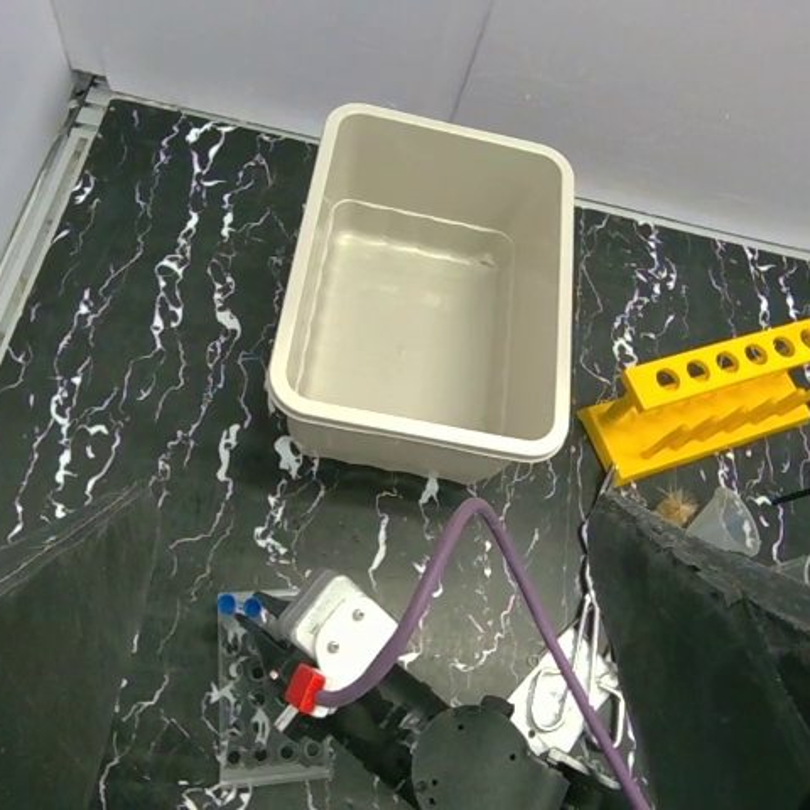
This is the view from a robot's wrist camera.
> Is the beige bin more than 10 centimetres in width?
Yes.
> Which is nearer in depth, the yellow tube rack or the beige bin? Answer in a sentence.
The closer one is the beige bin.
> How far apart, point to point, are the yellow tube rack at (714, 394) and the beige bin at (422, 442)? Tell me briefly.
About 30 centimetres apart.
